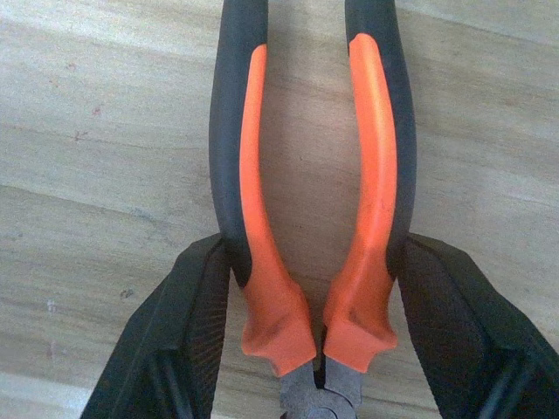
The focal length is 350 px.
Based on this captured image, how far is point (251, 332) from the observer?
0.292 ft

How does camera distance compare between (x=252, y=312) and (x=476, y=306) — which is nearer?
(x=476, y=306)

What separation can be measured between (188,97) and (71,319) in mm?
76

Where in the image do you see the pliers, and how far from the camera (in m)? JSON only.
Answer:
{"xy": [377, 166], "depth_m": 0.086}

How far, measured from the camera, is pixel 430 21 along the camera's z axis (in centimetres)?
10.5

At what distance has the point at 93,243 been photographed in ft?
0.338

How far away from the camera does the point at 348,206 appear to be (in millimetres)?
104

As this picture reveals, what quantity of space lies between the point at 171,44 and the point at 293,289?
8.0cm

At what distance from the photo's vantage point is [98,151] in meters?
0.102

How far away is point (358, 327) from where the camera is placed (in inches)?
3.37

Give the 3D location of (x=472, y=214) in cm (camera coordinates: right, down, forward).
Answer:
(6.2, 0.2, 10.7)

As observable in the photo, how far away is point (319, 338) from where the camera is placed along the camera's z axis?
10.3cm

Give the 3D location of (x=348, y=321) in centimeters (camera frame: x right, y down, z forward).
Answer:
(1.8, 2.8, 8.5)

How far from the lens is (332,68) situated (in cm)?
10.5

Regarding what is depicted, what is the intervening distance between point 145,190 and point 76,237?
0.025m

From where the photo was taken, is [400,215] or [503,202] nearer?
[400,215]

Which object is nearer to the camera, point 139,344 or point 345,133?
point 139,344

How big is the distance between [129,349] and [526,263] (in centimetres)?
11.8
